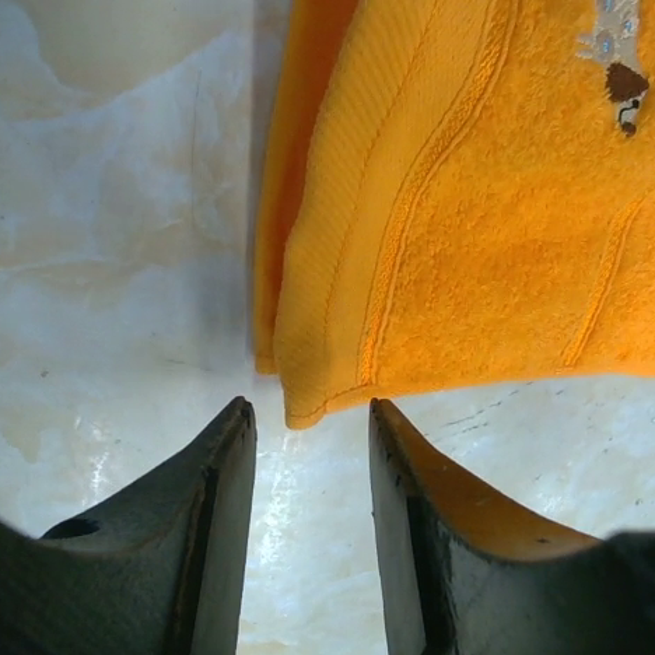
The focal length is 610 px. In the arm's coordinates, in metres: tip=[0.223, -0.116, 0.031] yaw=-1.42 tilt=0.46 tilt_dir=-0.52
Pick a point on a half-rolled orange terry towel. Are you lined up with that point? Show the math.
Half-rolled orange terry towel: pixel (508, 238)
Going straight down, the gripper lands at: (305, 403)
Gap right in the image ≈ 0.057 m
Gap up in the image ≈ 0.035 m
Image right, in the arm's axes = (cos(yaw), sin(yaw)) = (cos(-1.42), sin(-1.42)) = (0.150, -0.989)
Image up, in the arm's axes = (-sin(yaw), cos(yaw)) = (0.989, 0.150)
Move = gap right · image right + gap up · image up = 0.057 · (0.150, -0.989) + 0.035 · (0.989, 0.150) = (0.043, -0.051) m
New position = tip + move = (0.223, -0.116) + (0.043, -0.051) = (0.266, -0.167) m
Distance to move = √(0.043² + (-0.051)²) = 0.067 m
Lined up (within 0.02 m)? 0.067 ≥ 0.02, so no
